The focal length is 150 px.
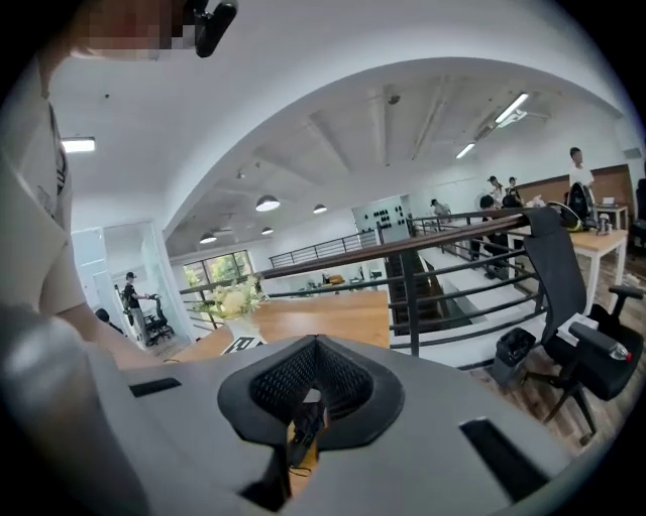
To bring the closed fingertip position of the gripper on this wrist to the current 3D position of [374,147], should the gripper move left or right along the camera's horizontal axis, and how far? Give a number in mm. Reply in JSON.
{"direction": "right", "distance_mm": 1709}

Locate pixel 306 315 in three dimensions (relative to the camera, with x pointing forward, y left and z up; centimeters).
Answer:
(81.2, 8.8, -32.2)

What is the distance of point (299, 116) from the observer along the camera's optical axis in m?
1.010

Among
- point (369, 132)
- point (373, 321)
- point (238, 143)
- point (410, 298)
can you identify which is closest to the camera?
point (373, 321)

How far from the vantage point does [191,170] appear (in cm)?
144.4

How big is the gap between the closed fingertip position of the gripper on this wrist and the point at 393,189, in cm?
686.1

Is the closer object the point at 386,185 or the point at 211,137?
the point at 211,137

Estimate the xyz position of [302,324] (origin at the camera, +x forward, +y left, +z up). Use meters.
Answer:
(0.738, 0.101, -0.337)

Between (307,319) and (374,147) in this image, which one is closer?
(307,319)

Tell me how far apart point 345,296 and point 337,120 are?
12.287 feet

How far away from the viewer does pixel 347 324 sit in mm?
636

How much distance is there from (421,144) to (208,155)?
5831mm

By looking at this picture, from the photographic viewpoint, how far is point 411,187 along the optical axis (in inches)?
211.61

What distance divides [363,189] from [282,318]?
20.852 ft

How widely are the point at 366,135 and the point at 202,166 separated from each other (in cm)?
410.2

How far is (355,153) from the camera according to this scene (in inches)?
171.51

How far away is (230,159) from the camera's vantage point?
1.290m

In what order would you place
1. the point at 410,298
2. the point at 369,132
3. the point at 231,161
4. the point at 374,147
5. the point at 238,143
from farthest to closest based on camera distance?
the point at 374,147
the point at 369,132
the point at 231,161
the point at 238,143
the point at 410,298

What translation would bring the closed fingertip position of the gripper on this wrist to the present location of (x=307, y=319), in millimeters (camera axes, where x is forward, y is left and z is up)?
(658, 71, -272)

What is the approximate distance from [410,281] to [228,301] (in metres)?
0.945

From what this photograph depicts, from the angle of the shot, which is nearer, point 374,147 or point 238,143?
point 238,143

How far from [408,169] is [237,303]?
7.117 metres

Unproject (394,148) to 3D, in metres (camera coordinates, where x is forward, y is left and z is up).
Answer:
(4.285, -2.455, 3.743)

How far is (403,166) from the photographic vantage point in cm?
522.3

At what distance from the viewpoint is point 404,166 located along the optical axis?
5.213 metres

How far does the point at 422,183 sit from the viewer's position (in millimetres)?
5177

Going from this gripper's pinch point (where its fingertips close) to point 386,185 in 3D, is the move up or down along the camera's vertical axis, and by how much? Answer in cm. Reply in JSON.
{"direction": "up", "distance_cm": 301.7}
